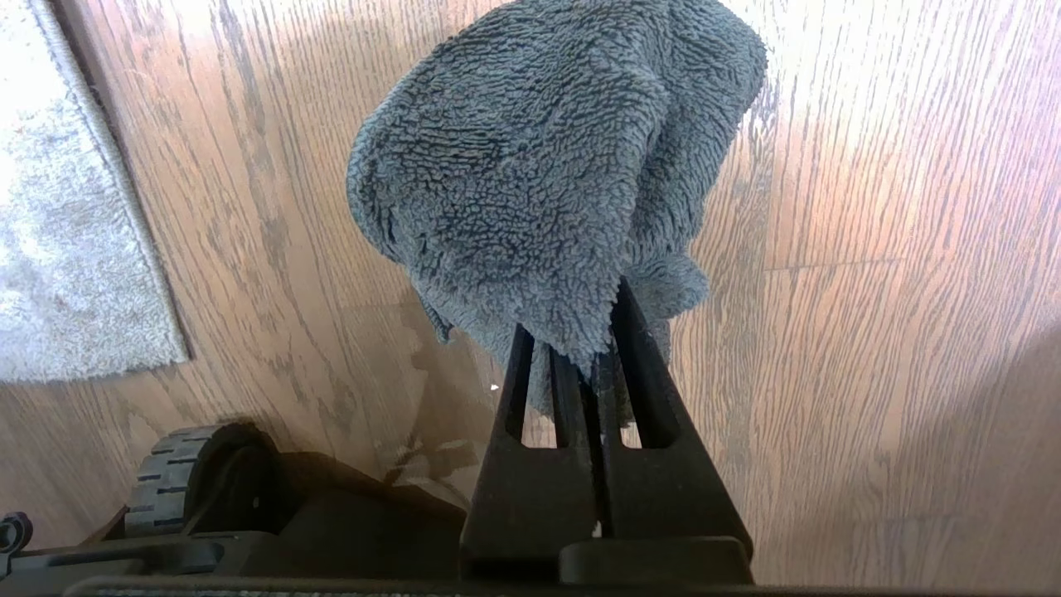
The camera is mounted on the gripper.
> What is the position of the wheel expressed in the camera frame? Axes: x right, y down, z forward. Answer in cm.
(-27.1, 14.4, 46.1)
